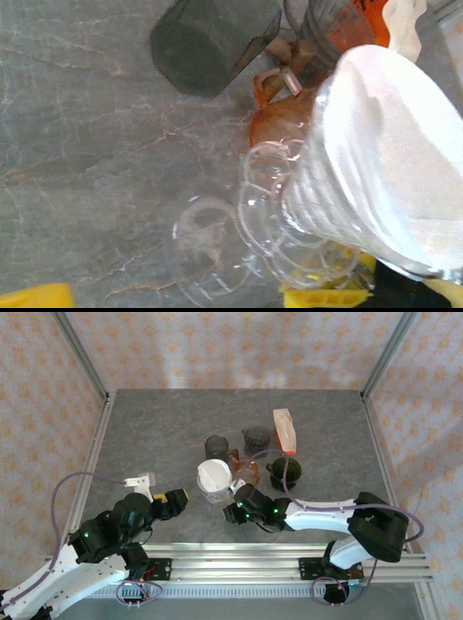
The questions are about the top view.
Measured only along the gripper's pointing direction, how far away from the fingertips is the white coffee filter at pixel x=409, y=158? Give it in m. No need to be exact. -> 0.09 metres ahead.
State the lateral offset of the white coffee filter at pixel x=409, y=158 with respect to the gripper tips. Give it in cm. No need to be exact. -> That's 8 centimetres right.
